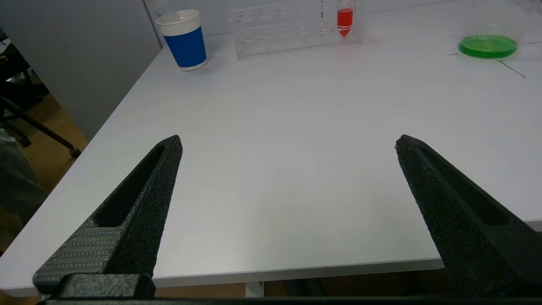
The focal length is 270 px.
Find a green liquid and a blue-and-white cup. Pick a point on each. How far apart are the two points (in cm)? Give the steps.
Green liquid: at (479, 45), depth ≈ 40.9 cm
Blue-and-white cup: at (179, 24), depth ≈ 46.8 cm
Offset across the image ≈ 47.5 cm
Depth offset = 46.8 - 40.9 = 5.9 cm
Distance = √(offset across the image² + depth offset²) = √(47.5² + 5.9²) = 47.9 cm
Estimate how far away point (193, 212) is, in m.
0.270
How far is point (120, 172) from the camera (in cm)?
33.0
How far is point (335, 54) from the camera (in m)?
0.496
